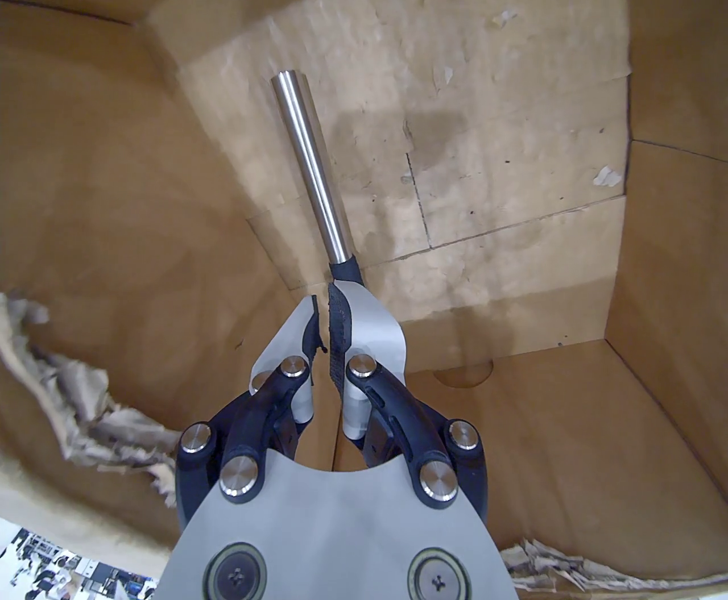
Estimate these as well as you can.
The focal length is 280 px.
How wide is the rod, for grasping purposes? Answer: roughly 1.6 cm
